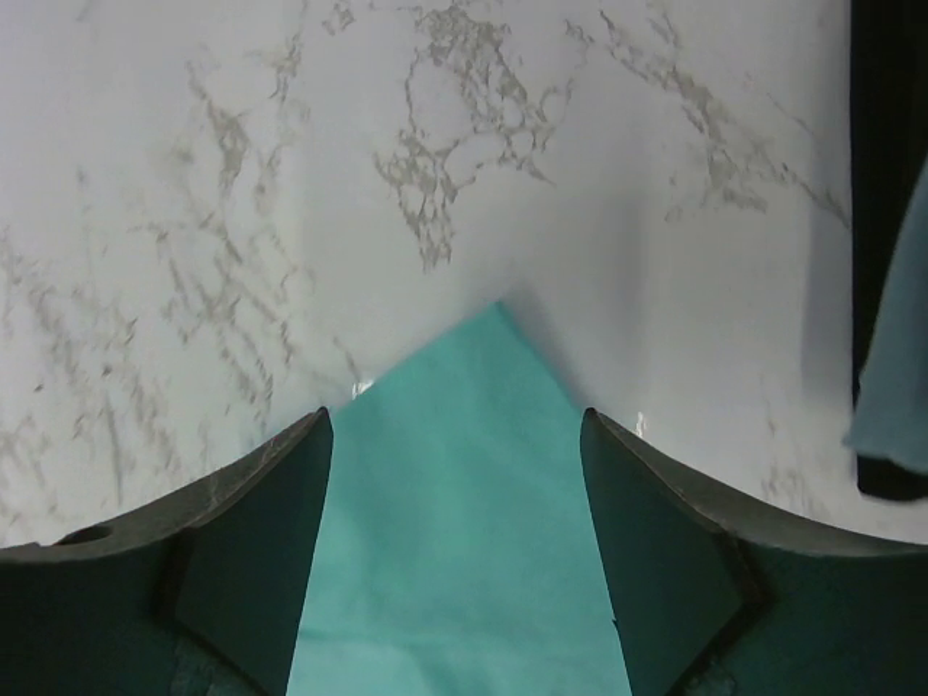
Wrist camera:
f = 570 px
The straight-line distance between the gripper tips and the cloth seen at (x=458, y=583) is 4.2 in.
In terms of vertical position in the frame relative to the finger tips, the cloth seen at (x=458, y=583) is further down.
